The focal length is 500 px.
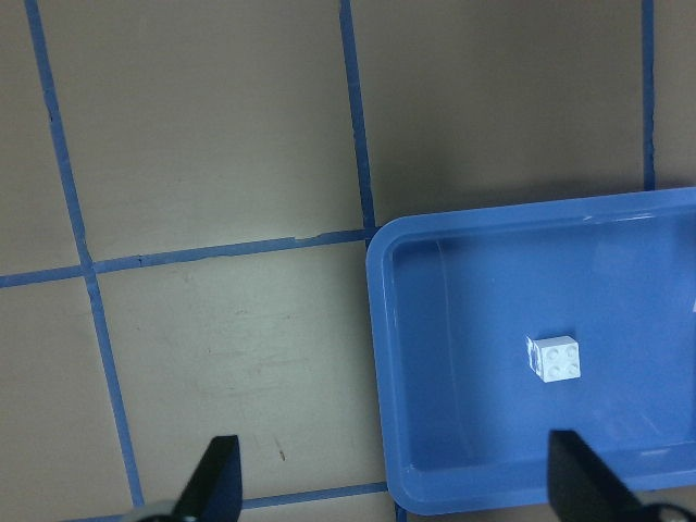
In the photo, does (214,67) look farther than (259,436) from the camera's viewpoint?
No

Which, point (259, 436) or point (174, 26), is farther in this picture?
point (259, 436)

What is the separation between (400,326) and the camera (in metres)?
0.442

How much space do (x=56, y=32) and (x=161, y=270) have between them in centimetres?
20.3

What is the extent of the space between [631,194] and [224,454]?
15.09 inches

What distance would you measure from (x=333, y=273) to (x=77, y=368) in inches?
9.45

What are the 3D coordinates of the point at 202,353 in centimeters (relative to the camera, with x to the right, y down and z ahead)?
(-13.0, 8.0, 44.4)

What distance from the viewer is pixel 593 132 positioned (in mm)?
419

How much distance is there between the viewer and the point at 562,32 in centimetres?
40.5

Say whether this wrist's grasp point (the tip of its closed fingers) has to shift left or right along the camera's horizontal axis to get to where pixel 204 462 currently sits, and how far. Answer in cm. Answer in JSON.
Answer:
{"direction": "left", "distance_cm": 4.9}

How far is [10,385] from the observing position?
0.443 meters

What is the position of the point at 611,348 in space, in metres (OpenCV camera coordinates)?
(0.234, 0.077, 0.452)

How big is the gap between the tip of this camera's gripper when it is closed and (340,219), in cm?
28.3

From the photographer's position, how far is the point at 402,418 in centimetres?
45.3

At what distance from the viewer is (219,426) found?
45.6 cm

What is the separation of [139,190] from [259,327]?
0.498 feet

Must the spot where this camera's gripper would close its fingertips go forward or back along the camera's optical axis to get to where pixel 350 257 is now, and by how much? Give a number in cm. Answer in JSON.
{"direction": "forward", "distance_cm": 27.2}

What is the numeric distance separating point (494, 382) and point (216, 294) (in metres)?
0.258

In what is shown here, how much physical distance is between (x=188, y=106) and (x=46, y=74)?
4.48 inches

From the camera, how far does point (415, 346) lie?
44.6 cm

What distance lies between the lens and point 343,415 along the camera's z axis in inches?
18.02

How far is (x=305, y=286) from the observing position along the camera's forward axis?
0.435 metres

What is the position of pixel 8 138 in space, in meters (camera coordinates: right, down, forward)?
(-0.277, -0.101, 0.406)

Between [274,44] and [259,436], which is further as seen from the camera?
[259,436]

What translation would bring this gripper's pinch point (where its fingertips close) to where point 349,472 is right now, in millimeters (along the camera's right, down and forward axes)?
(-14, 137, 308)
